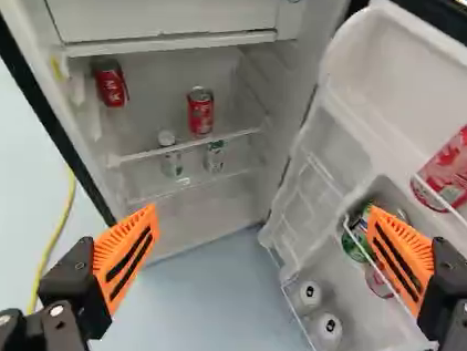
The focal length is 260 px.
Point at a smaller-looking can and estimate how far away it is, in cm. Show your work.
Location: (199, 96)
Edges: (200, 86), (200, 135)
Size in pixels = 135 − 86 = 49 px
Real size ≈ 11.1 cm
Distance from the camera = focal length × real size / size in pixels = 260 × 11.1 / 49 = 58.9 cm
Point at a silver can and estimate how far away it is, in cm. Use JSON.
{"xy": [172, 167], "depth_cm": 71.3}
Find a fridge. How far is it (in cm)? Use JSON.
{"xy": [342, 68], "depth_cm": 38.7}
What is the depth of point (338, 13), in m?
0.409
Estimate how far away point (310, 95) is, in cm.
53.5
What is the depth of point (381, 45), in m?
0.359
